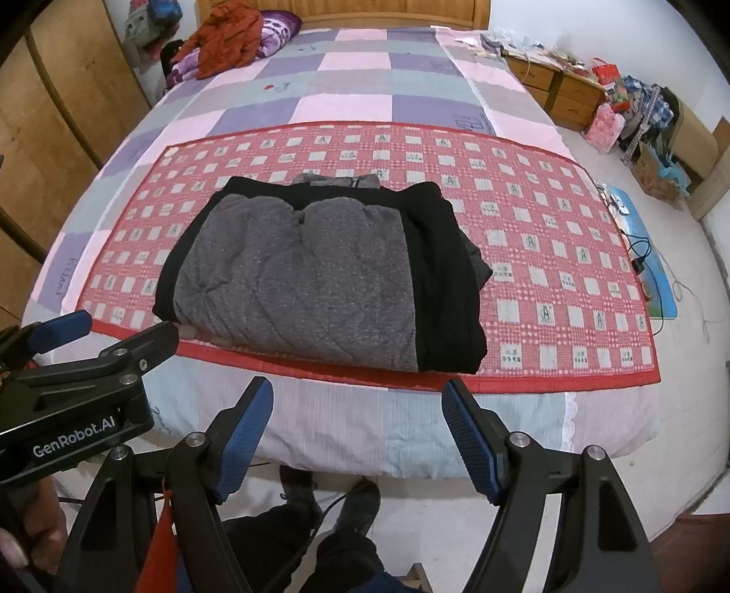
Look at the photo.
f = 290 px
more remote of point 275,364 and point 437,511 - Point 437,511.
measured depth of point 462,341 - 25.1 centimeters.
camera range to point 386,164 - 63.5 centimeters.
d(point 409,542, point 462,341) - 83.2 centimeters.
point-to-point distance point 275,364–point 571,184 - 87.9 centimeters.
depth at point 409,542 - 65.4 centimeters.
